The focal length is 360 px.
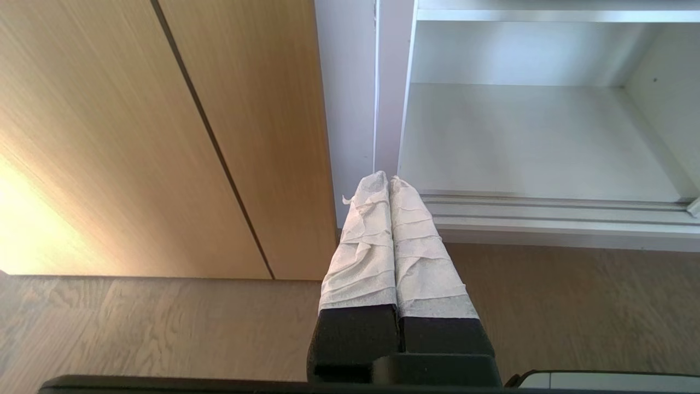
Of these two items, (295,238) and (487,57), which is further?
(487,57)

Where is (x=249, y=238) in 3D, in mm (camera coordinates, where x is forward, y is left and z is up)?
(699, 202, -75)

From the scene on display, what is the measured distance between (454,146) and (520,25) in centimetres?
40.7

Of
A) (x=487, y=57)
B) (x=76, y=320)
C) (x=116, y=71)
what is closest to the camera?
(x=116, y=71)

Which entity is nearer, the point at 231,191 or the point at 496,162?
the point at 231,191

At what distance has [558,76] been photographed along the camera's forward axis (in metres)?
1.136

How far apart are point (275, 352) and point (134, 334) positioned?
0.321 m

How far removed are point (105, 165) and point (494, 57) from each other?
1.067 m

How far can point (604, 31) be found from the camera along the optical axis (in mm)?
1021

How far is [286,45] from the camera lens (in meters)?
0.395

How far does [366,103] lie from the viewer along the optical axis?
0.590 m

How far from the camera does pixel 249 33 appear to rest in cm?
38.4

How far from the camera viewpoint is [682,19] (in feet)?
1.834

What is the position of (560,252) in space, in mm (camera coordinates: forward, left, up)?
(869, -513, -128)

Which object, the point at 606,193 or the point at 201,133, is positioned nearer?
the point at 201,133

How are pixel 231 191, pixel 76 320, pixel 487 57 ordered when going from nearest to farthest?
pixel 231 191 < pixel 76 320 < pixel 487 57

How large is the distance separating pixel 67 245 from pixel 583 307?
44.24 inches

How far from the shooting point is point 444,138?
102.3 cm

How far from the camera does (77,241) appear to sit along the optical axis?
0.726m

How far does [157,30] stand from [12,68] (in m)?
0.203

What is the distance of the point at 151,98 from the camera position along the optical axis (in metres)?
0.450

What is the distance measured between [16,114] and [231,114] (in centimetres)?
29.8

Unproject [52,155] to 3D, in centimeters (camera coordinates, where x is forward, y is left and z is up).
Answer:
(53.5, 45.5, 6.9)
